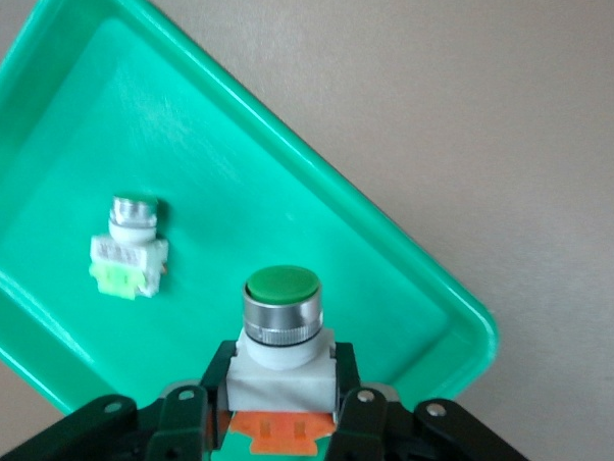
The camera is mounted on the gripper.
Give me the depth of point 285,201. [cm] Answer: Maybe 25.3 cm.
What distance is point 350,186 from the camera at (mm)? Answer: 225 mm or so.
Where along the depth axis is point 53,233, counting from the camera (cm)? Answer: Point 53,233 sits about 28.0 cm away.
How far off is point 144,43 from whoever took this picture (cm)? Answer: Roughly 24.5 cm.
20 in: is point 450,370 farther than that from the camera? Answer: no
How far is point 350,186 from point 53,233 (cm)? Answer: They're about 21.3 cm apart.
